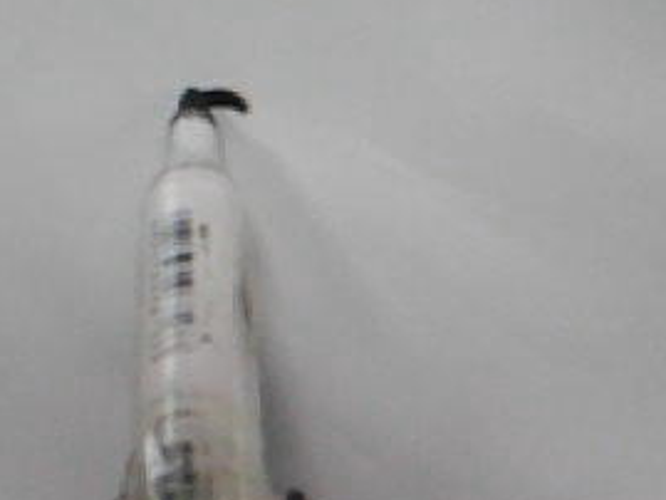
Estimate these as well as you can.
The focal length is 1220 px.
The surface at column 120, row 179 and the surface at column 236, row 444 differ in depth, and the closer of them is the surface at column 236, row 444.
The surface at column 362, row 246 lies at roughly 20.2 centimeters from the camera.
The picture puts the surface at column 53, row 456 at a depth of 22.2 centimeters.
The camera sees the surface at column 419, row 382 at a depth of 20.1 centimeters.
